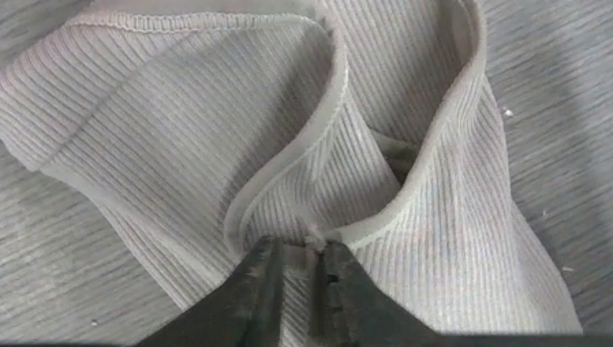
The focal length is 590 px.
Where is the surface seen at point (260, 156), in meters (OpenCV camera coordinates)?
(-0.012, -0.004, 0.156)

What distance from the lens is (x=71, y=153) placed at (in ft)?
0.48

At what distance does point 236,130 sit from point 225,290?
0.06 metres

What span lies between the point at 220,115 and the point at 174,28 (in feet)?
0.08

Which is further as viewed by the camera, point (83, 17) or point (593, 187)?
point (593, 187)

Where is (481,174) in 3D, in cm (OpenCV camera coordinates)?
(4.8, 0.0, 16.1)

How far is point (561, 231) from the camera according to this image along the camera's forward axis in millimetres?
181

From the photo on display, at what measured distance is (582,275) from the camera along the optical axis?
18.6cm

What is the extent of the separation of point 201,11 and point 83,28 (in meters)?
0.03

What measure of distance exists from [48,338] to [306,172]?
0.08m

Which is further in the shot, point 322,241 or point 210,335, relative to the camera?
point 322,241

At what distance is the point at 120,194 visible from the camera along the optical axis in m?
0.15

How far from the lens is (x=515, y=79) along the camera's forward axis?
16.7 cm

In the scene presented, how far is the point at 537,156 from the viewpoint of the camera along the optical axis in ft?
0.57

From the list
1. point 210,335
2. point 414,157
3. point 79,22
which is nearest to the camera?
point 210,335

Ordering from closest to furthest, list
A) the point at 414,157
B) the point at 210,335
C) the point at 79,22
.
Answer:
the point at 210,335, the point at 79,22, the point at 414,157

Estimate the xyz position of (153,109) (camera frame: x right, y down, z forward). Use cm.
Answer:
(-3.9, -1.6, 15.1)

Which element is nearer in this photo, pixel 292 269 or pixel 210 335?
pixel 210 335

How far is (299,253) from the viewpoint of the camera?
15.7 centimetres

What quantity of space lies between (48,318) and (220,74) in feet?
0.26

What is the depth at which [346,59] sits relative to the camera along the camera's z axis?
15.3 centimetres

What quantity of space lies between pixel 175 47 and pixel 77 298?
7.2 centimetres

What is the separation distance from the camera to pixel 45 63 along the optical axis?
0.458ft
